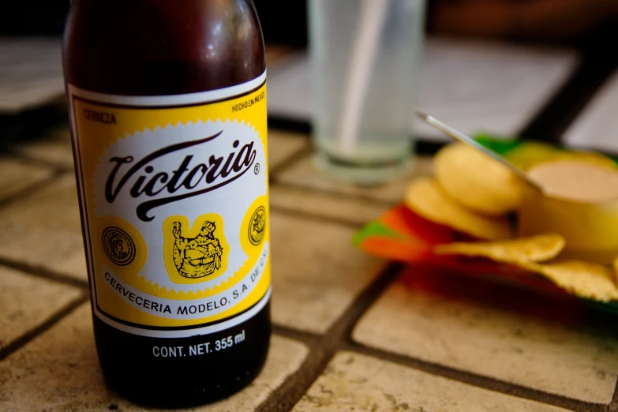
### Figure out the length of the yellow tortilla chip at pixel [507, 249].
a) 11 cm
b) 6 cm
b) 6 cm

### Not the length, the width: how wide is the bottle label at pixel [174, 207]?
a) 7 cm
b) 4 cm
c) 14 cm
d) 28 cm
a) 7 cm

### What's the as-the-crow-flies distance from the bottle label at pixel [174, 207] to the yellow tortilla chip at pixel [507, 249]?
a) 79 cm
b) 16 cm
c) 46 cm
d) 27 cm
b) 16 cm

### Work out how far the bottle label at pixel [174, 207] is from the camera's viewpoint.
a) 39 cm
b) 155 cm
c) 78 cm
d) 306 cm
a) 39 cm

